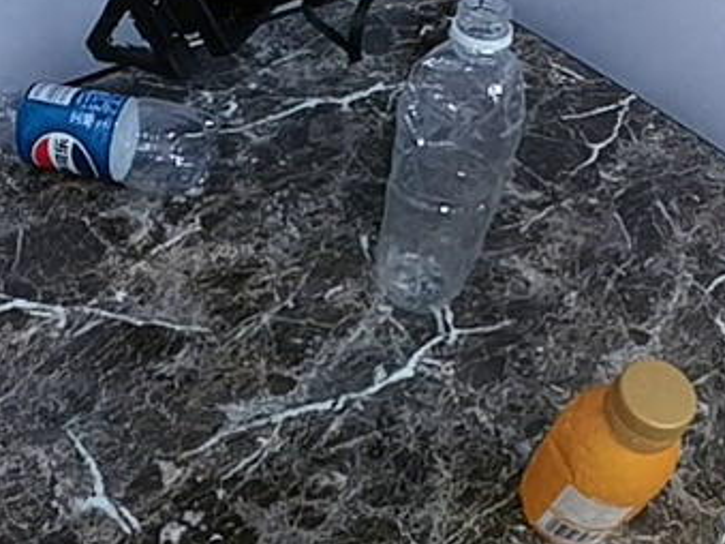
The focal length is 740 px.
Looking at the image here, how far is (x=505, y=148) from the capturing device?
383 millimetres

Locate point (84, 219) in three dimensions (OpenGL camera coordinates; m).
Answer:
(-0.192, 0.033, -0.484)

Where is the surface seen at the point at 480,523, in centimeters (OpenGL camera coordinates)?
(6.2, -13.6, -37.9)

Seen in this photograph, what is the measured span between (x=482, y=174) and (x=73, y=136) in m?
0.283

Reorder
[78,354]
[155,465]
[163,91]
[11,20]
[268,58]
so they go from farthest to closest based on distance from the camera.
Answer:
[268,58] → [163,91] → [11,20] → [78,354] → [155,465]

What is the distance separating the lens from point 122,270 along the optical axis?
1.510 ft

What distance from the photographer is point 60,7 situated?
1.838ft

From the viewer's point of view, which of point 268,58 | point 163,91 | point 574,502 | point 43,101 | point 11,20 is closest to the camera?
point 574,502

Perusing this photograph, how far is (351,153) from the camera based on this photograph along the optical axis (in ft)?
1.895

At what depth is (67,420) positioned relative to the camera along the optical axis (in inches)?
15.00

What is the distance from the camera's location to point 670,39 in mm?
732

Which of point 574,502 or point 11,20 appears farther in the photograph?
point 11,20

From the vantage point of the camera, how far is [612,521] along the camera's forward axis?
33.6 cm

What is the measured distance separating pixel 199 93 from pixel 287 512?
1.230 ft

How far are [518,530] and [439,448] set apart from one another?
0.213 ft

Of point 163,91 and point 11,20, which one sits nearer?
point 11,20

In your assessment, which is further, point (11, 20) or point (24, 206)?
point (11, 20)

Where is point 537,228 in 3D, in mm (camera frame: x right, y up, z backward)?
(134, 32, -550)

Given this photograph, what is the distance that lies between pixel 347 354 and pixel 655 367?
7.60 inches

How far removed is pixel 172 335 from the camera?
43.4 centimetres

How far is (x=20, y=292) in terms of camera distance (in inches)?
17.04

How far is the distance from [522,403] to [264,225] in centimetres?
21.1

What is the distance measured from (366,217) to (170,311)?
0.530 ft
